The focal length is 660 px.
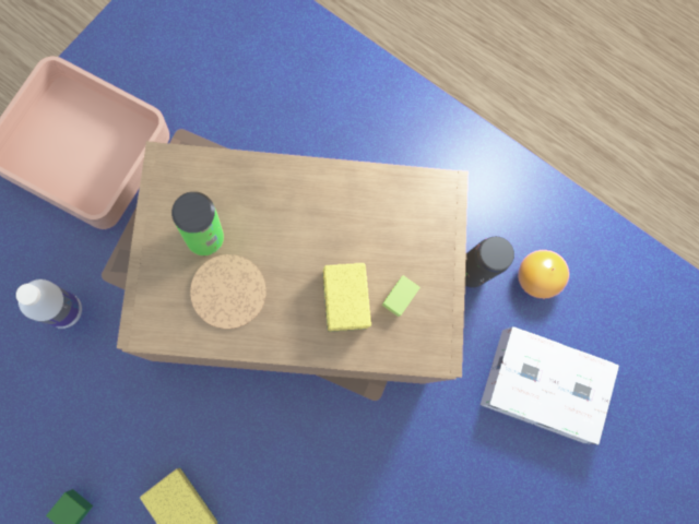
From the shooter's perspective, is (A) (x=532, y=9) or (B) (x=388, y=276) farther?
(A) (x=532, y=9)

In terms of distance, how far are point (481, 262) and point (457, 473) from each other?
1.161 ft

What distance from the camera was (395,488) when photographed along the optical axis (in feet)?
3.57

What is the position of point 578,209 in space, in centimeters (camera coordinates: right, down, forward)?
(41.3, -9.6, 122.4)

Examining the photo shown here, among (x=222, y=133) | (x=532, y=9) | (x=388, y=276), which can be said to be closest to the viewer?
(x=388, y=276)

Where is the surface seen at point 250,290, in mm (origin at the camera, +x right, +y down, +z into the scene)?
(-137, 40, 913)

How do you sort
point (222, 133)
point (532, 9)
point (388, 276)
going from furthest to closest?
point (532, 9) > point (222, 133) > point (388, 276)

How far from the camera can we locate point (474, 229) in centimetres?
119.5

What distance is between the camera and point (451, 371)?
92.2 cm

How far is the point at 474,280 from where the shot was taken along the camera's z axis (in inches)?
43.73

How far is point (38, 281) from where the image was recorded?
97.9cm

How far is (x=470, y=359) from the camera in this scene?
1.15 metres

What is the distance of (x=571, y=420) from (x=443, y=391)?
205 millimetres

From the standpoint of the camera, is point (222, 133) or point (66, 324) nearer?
point (66, 324)

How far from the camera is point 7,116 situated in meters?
1.09

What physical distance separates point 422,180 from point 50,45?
1.41 metres

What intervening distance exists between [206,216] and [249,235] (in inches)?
5.59

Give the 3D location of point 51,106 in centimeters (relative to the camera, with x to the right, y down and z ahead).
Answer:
(-53.3, -27.9, 115.9)

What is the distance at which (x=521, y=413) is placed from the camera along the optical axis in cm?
108.1

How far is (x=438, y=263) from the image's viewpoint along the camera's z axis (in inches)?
37.52

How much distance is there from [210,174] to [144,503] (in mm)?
517

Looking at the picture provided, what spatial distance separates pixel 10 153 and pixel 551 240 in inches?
38.16
